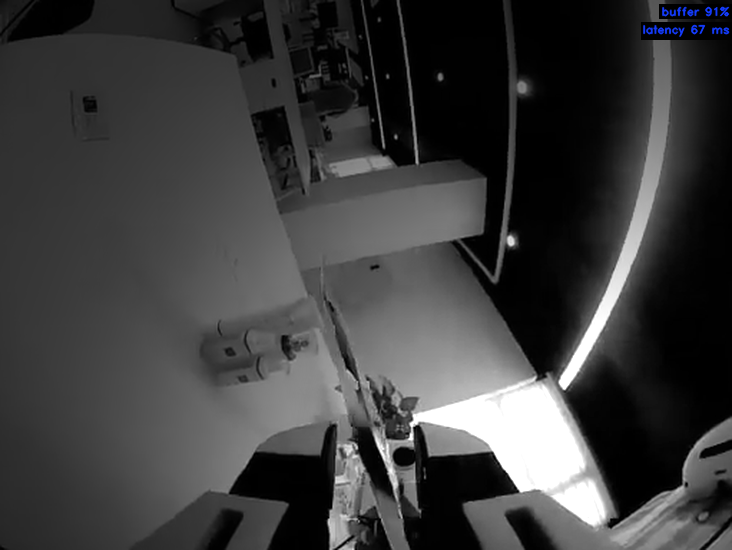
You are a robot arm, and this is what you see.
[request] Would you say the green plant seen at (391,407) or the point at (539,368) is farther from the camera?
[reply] Probably the point at (539,368).
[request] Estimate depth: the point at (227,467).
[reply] I'd say 1.1 ft.
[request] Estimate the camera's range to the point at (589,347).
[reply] Depth: 5.6 ft.
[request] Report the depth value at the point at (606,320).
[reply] Roughly 4.9 ft.
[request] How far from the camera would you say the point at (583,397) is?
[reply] About 6.9 ft from the camera.
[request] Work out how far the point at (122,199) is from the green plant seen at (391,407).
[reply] 3.6 ft or so.
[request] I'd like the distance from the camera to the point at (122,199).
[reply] Looks like 0.8 ft.
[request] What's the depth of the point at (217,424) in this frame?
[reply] Close to 1.2 ft.
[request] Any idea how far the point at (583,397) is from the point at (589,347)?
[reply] Roughly 2.8 ft in a straight line.
